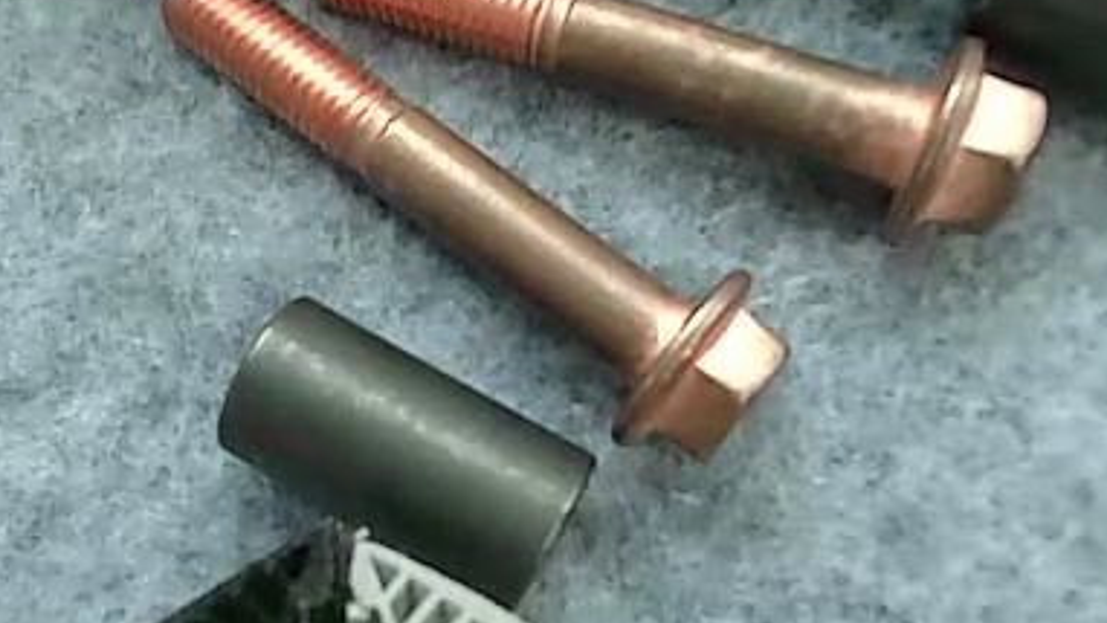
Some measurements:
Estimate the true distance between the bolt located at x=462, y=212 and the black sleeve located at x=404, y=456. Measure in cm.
2.6 centimetres

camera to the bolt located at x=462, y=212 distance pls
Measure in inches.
5.2 inches

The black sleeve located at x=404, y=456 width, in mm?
17 millimetres

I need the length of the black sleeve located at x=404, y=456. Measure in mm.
34 millimetres

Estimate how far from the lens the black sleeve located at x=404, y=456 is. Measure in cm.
12.3 centimetres

